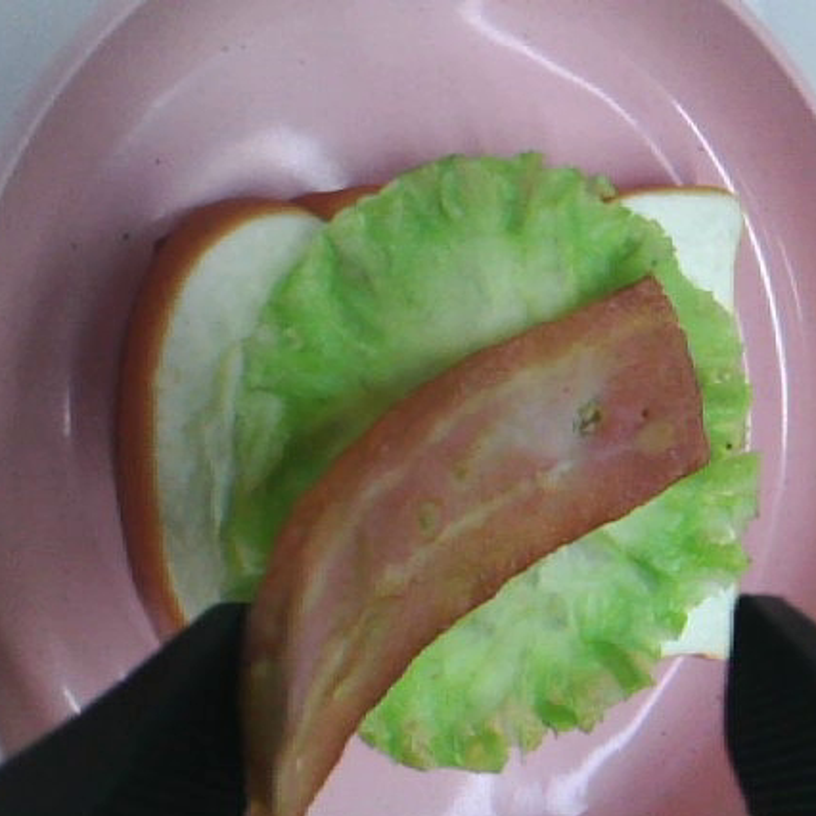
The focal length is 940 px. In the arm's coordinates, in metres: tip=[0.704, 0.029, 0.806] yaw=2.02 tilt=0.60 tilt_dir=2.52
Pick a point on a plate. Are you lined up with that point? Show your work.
Plate: at (182, 104)
Where the gripper would land if it went straight down: (447, 640)
Gap right in the picture ≈ -0.021 m
Gap up in the picture ≈ 0.079 m
Picture right, in the arm's axes = (cos(yaw), sin(yaw)) = (cos(2.02), sin(2.02)) = (-0.434, 0.901)
Picture up, in the arm's axes = (-sin(yaw), cos(yaw)) = (-0.901, -0.434)
Move = gap right × picture right + gap up × picture up = -0.021 × (-0.434, 0.901) + 0.079 × (-0.901, -0.434) = (-0.062, -0.053) m
New position = tip + move = (0.704, 0.029) + (-0.062, -0.053) = (0.642, -0.024) m
Distance to move = √((-0.062)² + (-0.053)²) = 0.082 m
Lined up (within 0.02 m)? 0.082 ≥ 0.02, so no
